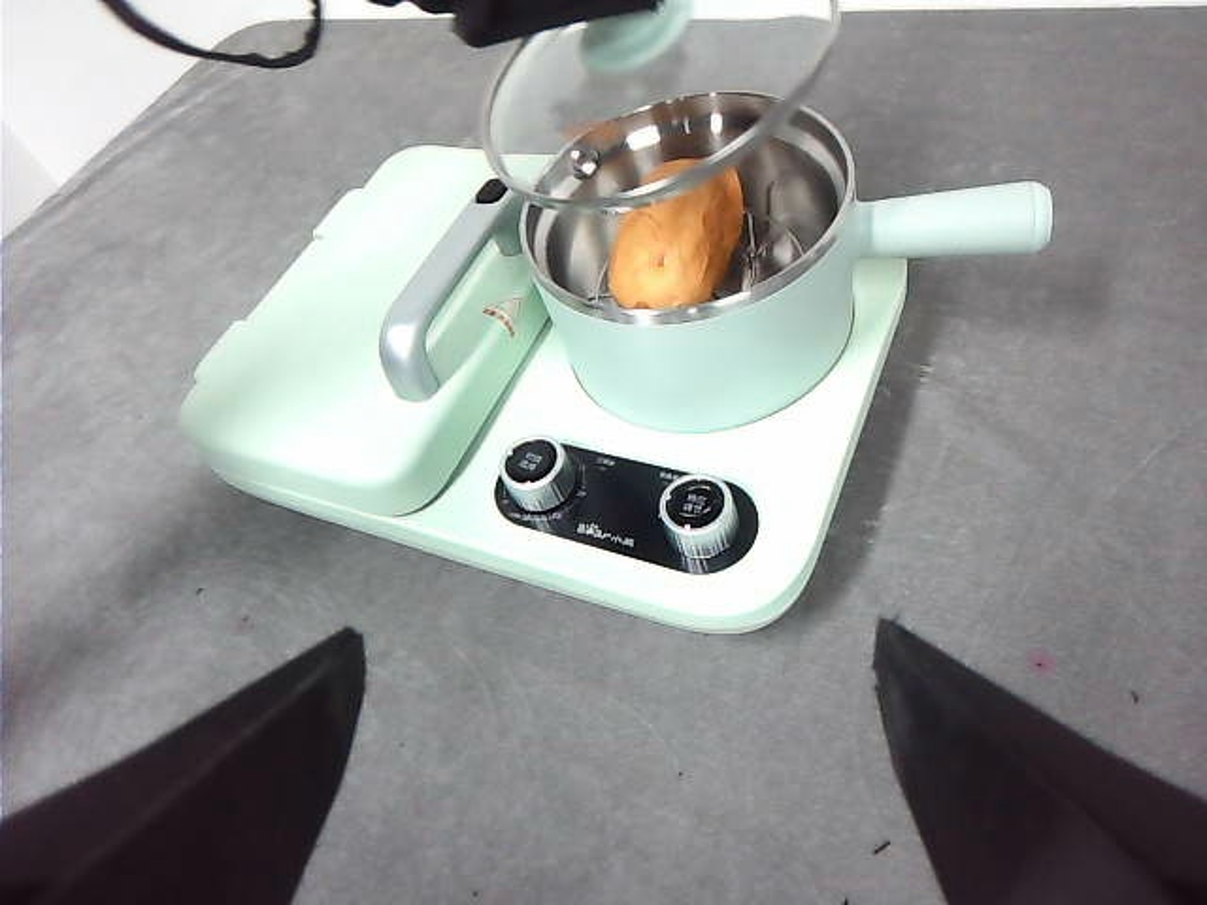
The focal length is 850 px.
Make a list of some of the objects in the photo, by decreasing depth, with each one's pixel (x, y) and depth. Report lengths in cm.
mint green electric cooker: [449, 366], 43.1 cm
orange bread roll: [676, 251], 38.8 cm
mint green pot: [736, 359], 37.5 cm

